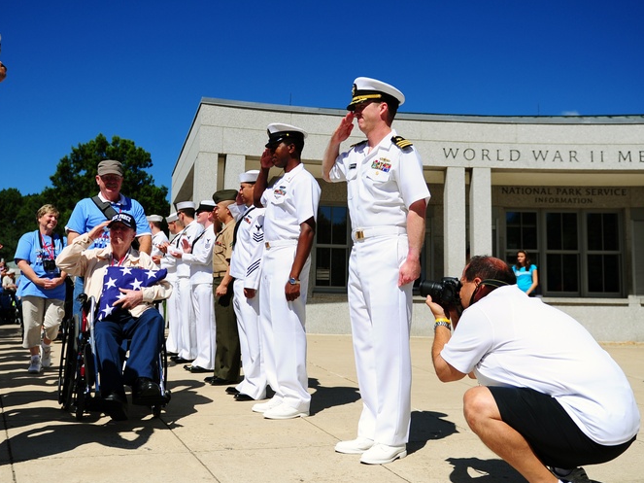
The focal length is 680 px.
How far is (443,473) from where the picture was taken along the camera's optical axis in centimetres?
384

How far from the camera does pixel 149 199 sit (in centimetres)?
4546

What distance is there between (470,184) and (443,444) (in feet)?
33.6

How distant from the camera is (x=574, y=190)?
634 inches

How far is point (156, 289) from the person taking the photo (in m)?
4.99

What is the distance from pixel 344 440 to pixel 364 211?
158 cm

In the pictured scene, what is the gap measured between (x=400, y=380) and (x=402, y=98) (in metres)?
1.92

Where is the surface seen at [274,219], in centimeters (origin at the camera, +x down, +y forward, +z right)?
(-18, 551, -39)

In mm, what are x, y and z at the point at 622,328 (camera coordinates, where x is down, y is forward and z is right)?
(1777, 13886, 6115)

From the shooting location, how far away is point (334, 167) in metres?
4.91

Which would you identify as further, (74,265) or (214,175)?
(214,175)

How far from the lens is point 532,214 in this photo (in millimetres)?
16428

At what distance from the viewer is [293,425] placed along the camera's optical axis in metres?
5.04

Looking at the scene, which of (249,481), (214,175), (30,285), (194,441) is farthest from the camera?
(214,175)

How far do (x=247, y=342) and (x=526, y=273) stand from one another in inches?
350

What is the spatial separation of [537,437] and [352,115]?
253cm

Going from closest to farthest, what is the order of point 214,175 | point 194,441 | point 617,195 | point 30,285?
point 194,441 < point 30,285 < point 214,175 < point 617,195

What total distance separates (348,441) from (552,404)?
173 centimetres

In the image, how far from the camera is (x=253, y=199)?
6.11 m

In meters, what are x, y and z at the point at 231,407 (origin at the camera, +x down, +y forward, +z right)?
(1.40, 5.72, -0.76)

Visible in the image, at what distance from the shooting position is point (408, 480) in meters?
3.68

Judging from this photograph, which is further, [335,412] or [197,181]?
[197,181]

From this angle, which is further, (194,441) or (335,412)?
(335,412)
